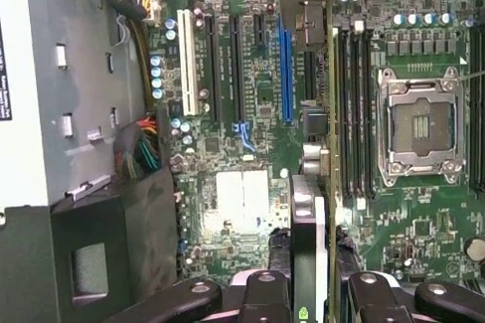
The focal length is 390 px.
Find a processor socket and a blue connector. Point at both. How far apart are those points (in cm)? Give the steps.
Processor socket: pixel (418, 115), depth ≈ 33.9 cm
Blue connector: pixel (286, 92), depth ≈ 33.4 cm
Gap in the image plane ≈ 11.6 cm
Depth gap = 33.9 - 33.4 = 0.5 cm
Distance = √(gap in the image plane² + depth gap²) = √(11.6² + 0.5²) = 11.6 cm
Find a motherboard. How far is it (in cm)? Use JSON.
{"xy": [427, 43], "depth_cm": 33.1}
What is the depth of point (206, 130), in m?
0.34
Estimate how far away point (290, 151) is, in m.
0.34
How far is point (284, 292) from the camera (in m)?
0.10
